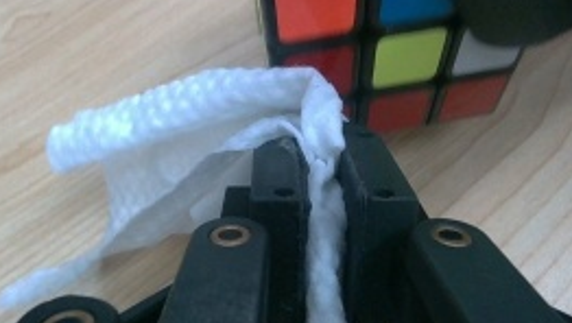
> Of the two, the spot at (x=1, y=64) and the crumpled white wipe located at (x=188, y=147), which one is farther back? Tell me briefly.
The spot at (x=1, y=64) is deeper.
> Estimate the real-world distance between the spot at (x=1, y=64) and the crumpled white wipe located at (x=188, y=147). In cm, please. Tell me briefly.
The distance is about 11.2 cm.
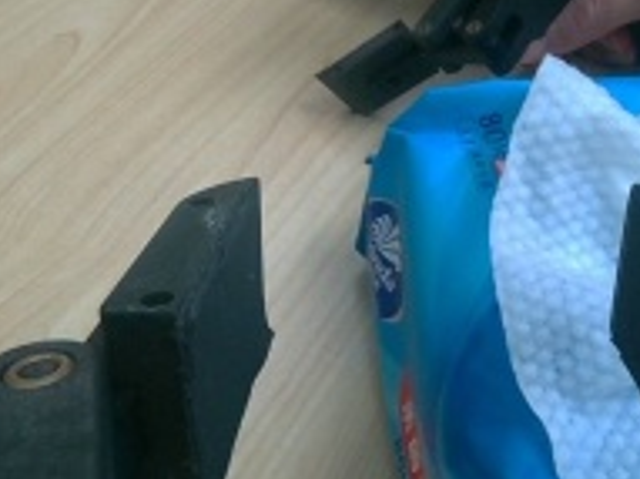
> Of the two, the wipe located at (x=578, y=249) and the spot at (x=299, y=82), which one is farther back? Tell me briefly.
The spot at (x=299, y=82) is deeper.
> Estimate the real-world distance between the wipe located at (x=578, y=249) and the spot at (x=25, y=380). In cm, please. Tell me briefly.
The distance is about 11.2 cm.
